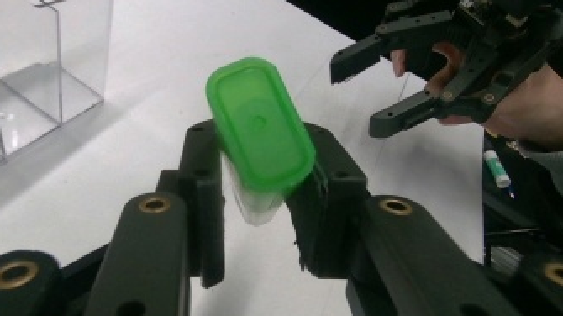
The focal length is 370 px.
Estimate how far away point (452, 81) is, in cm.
23.3
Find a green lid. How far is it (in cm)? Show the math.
Pixel: (266, 140)
Opposite edges: (223, 143), (294, 110)
Span in the image = √((294 - 223)² + (143 - 110)²) = 78 px
Physical span ≈ 1.9 cm
Depth = focal length · physical span / span in the image = 370 · 1.9 / 78 = 9.0 cm
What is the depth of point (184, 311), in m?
0.061
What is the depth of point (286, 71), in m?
0.374
